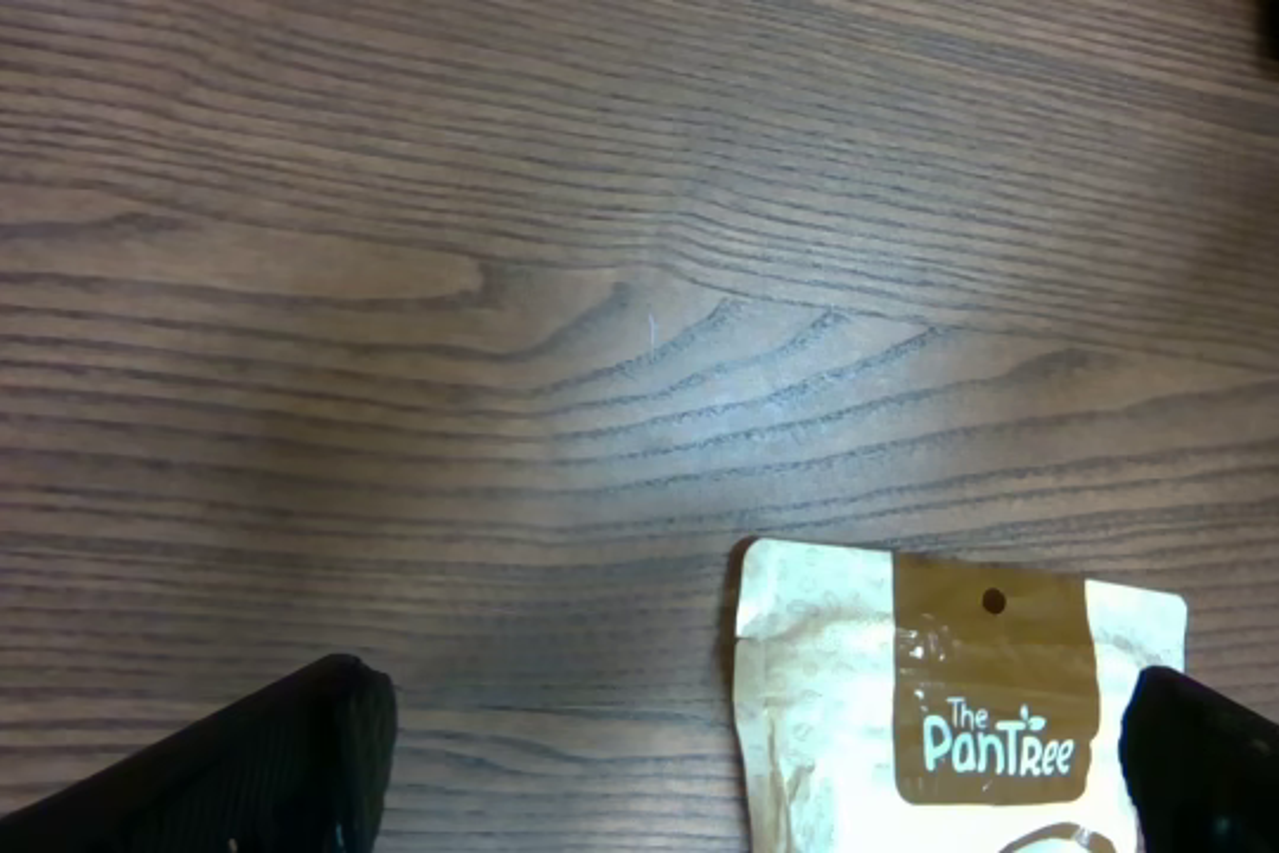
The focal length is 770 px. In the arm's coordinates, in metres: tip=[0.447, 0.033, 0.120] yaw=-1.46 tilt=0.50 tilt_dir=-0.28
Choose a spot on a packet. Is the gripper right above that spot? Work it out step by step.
Packet: pixel (934, 674)
Going straight down, the gripper lands at: (653, 549)
Offset right in the picture ~ 0.076 m
Offset up in the picture ~ -0.033 m
Picture right, in the arm's axes = (cos(yaw), sin(yaw)) = (cos(-1.46), sin(-1.46)) = (0.111, -0.994)
Picture up, in the arm's axes = (-sin(yaw), cos(yaw)) = (0.994, 0.111)
Move = offset right * picture right + offset up * picture up = 0.076 * (0.111, -0.994) + (-0.033) * (0.994, 0.111) = (-0.024, -0.079) m
New position = tip + move = (0.447, 0.033) + (-0.024, -0.079) = (0.423, -0.046) m
Length of the move = sqrt((-0.024)**2 + (-0.079)**2) = 0.083 m
Lined up (within 0.02 m)? 0.083 >= 0.02, so no
